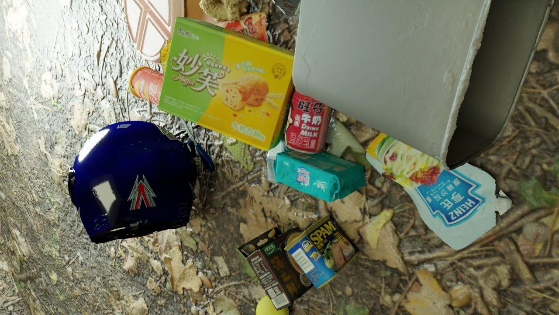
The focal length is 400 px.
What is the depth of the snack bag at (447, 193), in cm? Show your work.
Edge pixels: (381, 132), (483, 235)
Real size ≈ 19.7 cm
Size in pixels = √((483 − 381)² + (235 − 132)²) = 145 px
Depth = focal length × real size ÷ size in pixels = 400 × 19.7 ÷ 145 = 54.3 cm
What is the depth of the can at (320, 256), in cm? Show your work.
Edge pixels: (301, 269), (344, 234)
Real size ≈ 9.0 cm
Size in pixels = √((344 − 301)² + (269 − 234)²) = 55 px
Depth = focal length × real size ÷ size in pixels = 400 × 9.0 ÷ 55 = 65.5 cm
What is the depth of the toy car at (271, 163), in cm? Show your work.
Edge pixels: (282, 138), (273, 183)
Real size ≈ 8.2 cm
Size in pixels = √((282 − 273)² + (183 − 138)²) = 46 px
Depth = focal length × real size ÷ size in pixels = 400 × 8.2 ÷ 46 = 71.3 cm
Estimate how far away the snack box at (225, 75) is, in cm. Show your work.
Edge pixels: (166, 62), (288, 104)
Real size ≈ 21.1 cm
Size in pixels = √((288 − 166)² + (104 − 62)²) = 129 px
Depth = focal length × real size ÷ size in pixels = 400 × 21.1 ÷ 129 = 65.4 cm
